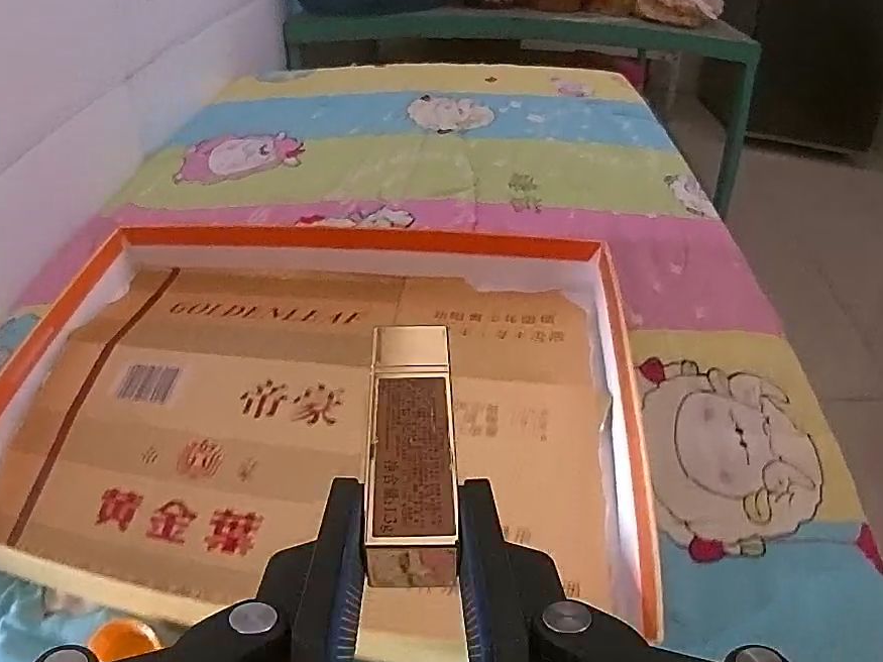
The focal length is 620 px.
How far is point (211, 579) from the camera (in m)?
0.220
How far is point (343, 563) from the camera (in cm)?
9.1
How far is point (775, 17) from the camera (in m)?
1.530
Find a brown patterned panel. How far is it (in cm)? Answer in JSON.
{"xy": [411, 442], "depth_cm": 12.4}
